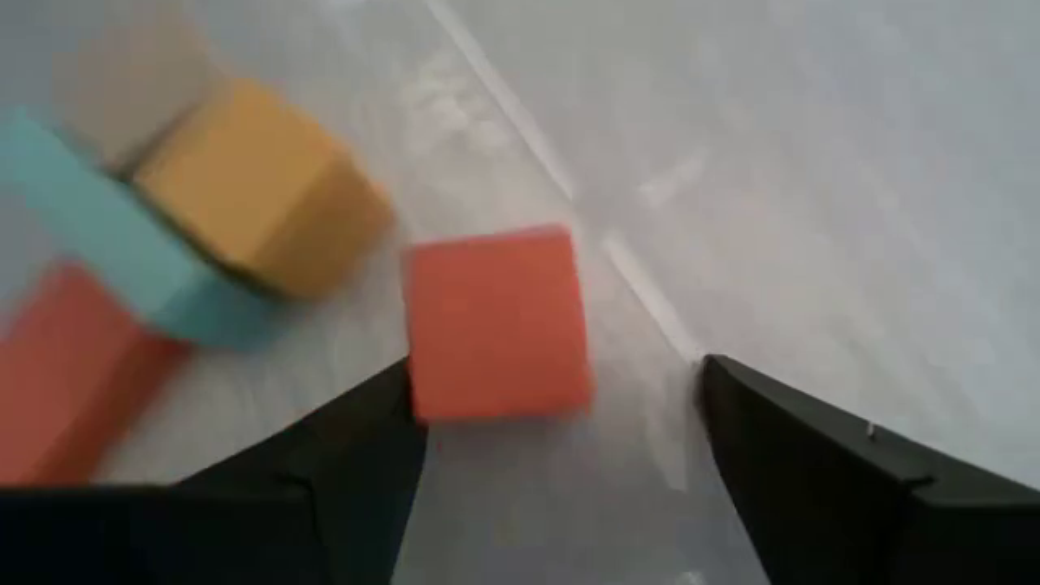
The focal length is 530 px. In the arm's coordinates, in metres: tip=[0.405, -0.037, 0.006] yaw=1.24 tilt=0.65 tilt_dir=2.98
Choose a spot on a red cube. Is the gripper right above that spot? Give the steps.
Red cube: pixel (494, 322)
Spot straight below the gripper: (570, 380)
Gap right in the image ≈ -0.011 m
Gap up in the image ≈ 0.007 m
Image right, in the arm's axes = (cos(yaw), sin(yaw)) = (cos(1.24), sin(1.24)) = (0.325, 0.946)
Image up, in the arm's axes = (-sin(yaw), cos(yaw)) = (-0.946, 0.325)
Move = gap right × image right + gap up × image up = -0.011 × (0.325, 0.946) + 0.007 × (-0.946, 0.325) = (-0.010, -0.008) m
Goal = tip + move = (0.405, -0.037) + (-0.010, -0.008) = (0.395, -0.045) m
Length of the move = √((-0.010)² + (-0.008)²) = 0.013 m
Lined up (within 0.02 m)? 0.013 < 0.02, so yes
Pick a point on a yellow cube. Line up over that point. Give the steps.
Yellow cube: pixel (260, 186)
Spot straight below the gripper: (570, 380)
Gap right in the image ≈ -0.055 m
Gap up in the image ≈ 0.034 m
Image right, in the arm's axes = (cos(yaw), sin(yaw)) = (cos(1.24), sin(1.24)) = (0.325, 0.946)
Image up, in the arm's axes = (-sin(yaw), cos(yaw)) = (-0.946, 0.325)
Move = gap right × image right + gap up × image up = -0.055 × (0.325, 0.946) + 0.034 × (-0.946, 0.325) = (-0.050, -0.041) m
Goal = tip + move = (0.405, -0.037) + (-0.050, -0.041) = (0.355, -0.078) m
Length of the move = √((-0.050)² + (-0.041)²) = 0.065 m
Lined up to begin with (within 0.02 m)? 0.065 ≥ 0.02, so no
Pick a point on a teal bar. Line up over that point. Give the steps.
Teal bar: pixel (98, 212)
Spot straight below the gripper: (570, 380)
Gap right in the image ≈ -0.089 m
Gap up in the image ≈ 0.030 m
Image right, in the arm's axes = (cos(yaw), sin(yaw)) = (cos(1.24), sin(1.24)) = (0.325, 0.946)
Image up, in the arm's axes = (-sin(yaw), cos(yaw)) = (-0.946, 0.325)
Move = gap right × image right + gap up × image up = -0.089 × (0.325, 0.946) + 0.030 × (-0.946, 0.325) = (-0.057, -0.074) m
Goal = tip + move = (0.405, -0.037) + (-0.057, -0.074) = (0.348, -0.111) m
Length of the move = √((-0.057)² + (-0.074)²) = 0.093 m
Lined up to begin with (within 0.02 m)? 0.093 ≥ 0.02, so no
